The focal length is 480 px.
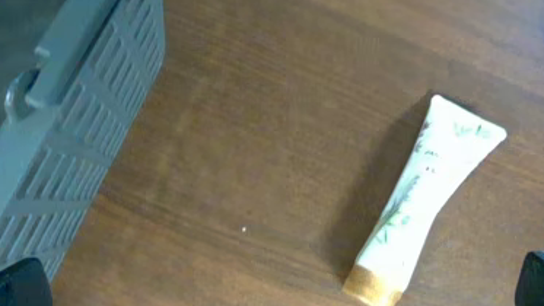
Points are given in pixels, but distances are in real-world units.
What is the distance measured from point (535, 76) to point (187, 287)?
0.418m

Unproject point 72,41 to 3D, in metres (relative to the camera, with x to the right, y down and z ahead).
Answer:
(-0.083, -0.046, 0.196)

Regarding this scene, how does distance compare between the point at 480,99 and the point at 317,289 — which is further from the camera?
the point at 480,99

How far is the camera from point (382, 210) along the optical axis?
46.3cm

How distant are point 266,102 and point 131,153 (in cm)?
13.8

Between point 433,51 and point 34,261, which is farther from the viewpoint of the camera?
point 433,51

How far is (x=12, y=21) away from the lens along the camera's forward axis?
459 millimetres

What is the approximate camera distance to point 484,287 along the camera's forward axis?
1.505ft

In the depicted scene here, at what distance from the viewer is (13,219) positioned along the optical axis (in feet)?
0.805

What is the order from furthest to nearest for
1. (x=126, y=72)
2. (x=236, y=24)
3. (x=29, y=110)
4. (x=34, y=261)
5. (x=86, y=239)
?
1. (x=236, y=24)
2. (x=86, y=239)
3. (x=126, y=72)
4. (x=29, y=110)
5. (x=34, y=261)

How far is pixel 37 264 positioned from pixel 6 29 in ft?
1.445

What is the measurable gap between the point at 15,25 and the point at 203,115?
203 millimetres

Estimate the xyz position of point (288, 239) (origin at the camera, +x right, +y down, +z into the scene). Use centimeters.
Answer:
(1.6, 8.1, 45.4)

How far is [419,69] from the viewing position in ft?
1.601

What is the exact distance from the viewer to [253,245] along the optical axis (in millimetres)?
452

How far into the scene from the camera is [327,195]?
1.519 ft

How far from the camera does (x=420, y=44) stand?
49.2 cm

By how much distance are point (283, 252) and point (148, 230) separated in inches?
5.01

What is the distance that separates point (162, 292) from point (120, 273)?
1.65 inches

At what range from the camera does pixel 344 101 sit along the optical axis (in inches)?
18.82

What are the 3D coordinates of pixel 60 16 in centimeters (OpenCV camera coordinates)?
(-8.9, -5.7, 19.7)

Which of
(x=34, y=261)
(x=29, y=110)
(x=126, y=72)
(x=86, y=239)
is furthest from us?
(x=86, y=239)
